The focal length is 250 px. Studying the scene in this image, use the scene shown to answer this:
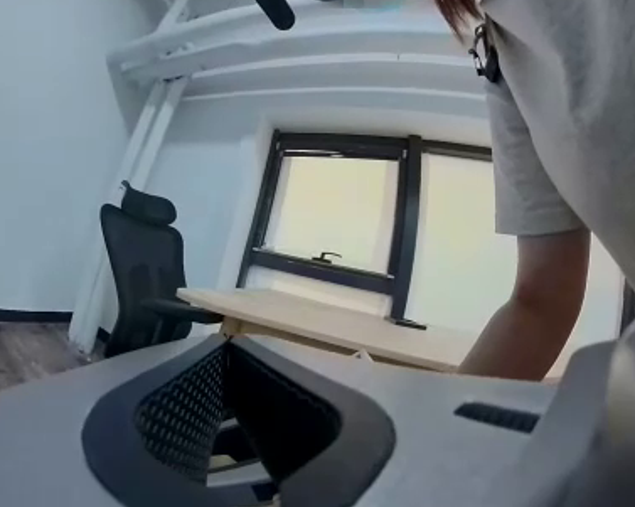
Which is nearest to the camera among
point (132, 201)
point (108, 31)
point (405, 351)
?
point (405, 351)

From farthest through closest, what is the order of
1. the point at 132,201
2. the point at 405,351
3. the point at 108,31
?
1. the point at 108,31
2. the point at 132,201
3. the point at 405,351

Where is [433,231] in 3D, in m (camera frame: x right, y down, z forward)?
(0.690, -0.113, 1.556)

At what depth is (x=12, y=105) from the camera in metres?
0.566

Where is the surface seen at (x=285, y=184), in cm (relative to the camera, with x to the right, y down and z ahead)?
(-20.4, -46.7, 169.8)

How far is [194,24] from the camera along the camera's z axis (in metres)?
0.927

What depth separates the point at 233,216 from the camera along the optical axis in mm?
1345

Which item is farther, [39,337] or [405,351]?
[39,337]

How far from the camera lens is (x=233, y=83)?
1.453 metres

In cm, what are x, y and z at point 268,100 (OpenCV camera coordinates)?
(-26.3, -97.4, 143.4)

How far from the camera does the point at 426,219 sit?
1568mm

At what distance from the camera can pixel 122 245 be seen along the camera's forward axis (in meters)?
0.761

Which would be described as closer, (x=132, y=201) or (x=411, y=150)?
(x=132, y=201)

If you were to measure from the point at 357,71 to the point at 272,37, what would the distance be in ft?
1.763

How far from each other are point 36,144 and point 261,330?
1.675 metres

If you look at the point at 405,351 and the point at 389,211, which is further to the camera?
the point at 389,211

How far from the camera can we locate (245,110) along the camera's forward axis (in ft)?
4.749

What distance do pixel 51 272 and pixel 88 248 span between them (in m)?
0.331

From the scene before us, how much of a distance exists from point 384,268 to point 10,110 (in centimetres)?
234.0

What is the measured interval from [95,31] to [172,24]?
59.6cm

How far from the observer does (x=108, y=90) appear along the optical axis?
3.825 feet

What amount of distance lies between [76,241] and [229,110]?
57.34 inches

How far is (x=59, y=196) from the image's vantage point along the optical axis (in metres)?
1.049
